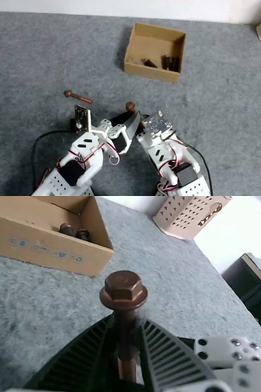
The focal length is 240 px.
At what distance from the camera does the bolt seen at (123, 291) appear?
Approx. 9.5 centimetres.
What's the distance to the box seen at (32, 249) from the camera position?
Approx. 26.5 centimetres.
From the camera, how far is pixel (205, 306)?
Approx. 48.3 centimetres.
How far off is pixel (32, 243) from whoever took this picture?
Approx. 25.9 centimetres.
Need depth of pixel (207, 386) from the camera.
Approx. 8.1 centimetres.
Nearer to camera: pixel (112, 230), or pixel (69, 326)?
Pixel (69, 326).
